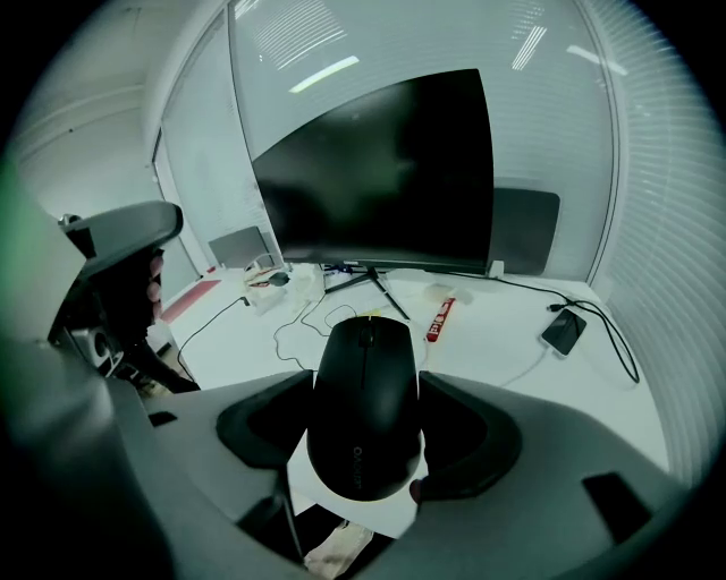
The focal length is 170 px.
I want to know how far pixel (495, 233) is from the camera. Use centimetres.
Around 37.5 centimetres
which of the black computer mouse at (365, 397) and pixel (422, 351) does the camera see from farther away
Pixel (422, 351)
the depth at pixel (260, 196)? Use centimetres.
Around 63.2 centimetres
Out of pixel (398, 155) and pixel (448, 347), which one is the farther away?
Pixel (448, 347)
